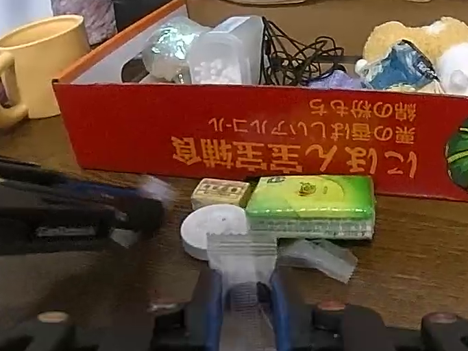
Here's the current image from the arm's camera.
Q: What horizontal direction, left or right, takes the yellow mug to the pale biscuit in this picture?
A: right
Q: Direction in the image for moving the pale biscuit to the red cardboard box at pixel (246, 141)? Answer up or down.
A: up
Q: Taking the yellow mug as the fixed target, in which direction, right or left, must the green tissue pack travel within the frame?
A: left
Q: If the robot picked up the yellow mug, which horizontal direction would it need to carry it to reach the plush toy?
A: right
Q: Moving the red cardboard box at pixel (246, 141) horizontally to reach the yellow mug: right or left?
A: left
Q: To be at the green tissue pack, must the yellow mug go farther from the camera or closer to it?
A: closer
